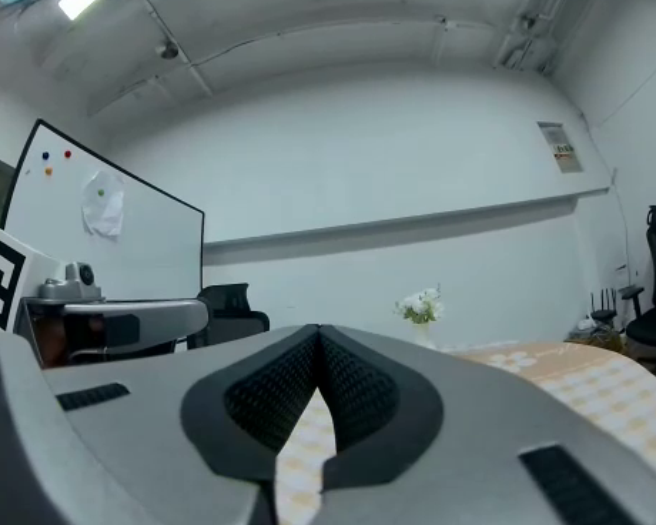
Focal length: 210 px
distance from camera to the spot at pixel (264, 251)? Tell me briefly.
Approximately 1.53 m.
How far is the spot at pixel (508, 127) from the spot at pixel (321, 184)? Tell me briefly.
Roughly 1.72 m.
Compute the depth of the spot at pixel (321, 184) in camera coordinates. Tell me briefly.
Around 1.41 m.
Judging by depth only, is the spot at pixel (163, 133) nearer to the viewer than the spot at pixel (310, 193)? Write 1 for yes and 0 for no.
0
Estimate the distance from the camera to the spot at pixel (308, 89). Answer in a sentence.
I'd estimate 1.51 m.
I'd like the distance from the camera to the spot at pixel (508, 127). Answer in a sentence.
It's about 1.30 m away.
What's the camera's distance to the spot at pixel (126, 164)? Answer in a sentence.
The depth is 1.67 m.
